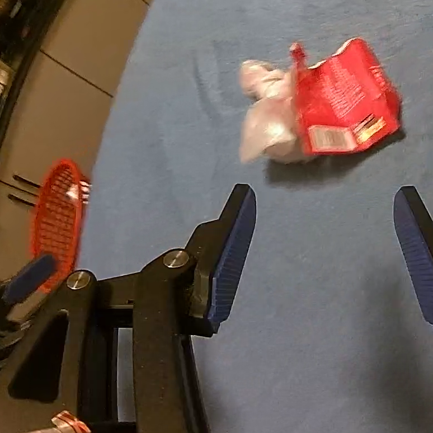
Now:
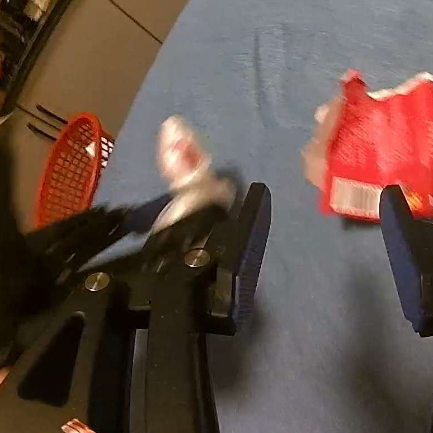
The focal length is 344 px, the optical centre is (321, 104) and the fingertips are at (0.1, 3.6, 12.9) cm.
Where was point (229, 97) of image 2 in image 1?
[180, 108]
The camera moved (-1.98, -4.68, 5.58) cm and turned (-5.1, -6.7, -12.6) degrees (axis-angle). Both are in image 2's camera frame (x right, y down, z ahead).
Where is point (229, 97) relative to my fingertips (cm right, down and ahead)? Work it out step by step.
Same point in image 1: (180, 108)
Lens distortion: small
Corrected for the turn = (180, 108) rotated by (5.1, 6.7, 12.6) degrees = (230, 52)
Disparity in y = 52 - 97 = -45 px
Pixels from centre = 52 - 104 = -52 px
Depth = (focal length * move down - pixels from centre * move ahead) / disparity = (344 * (-4.68) - (-52) * 5.58) / (-45) = (-1609.92 - (-290.16)) / (-45) = -1319.76 / (-45) = 29.3 cm
Right of the camera: about -8.0 cm
Down from the camera: about -0.6 cm
Offset = (right, down, depth) - fingertips = (-8.0, -0.6, 29.3) - (0.1, 3.6, 12.9) = (-8.1, -4.2, 16.4) cm
Between the fingers? no
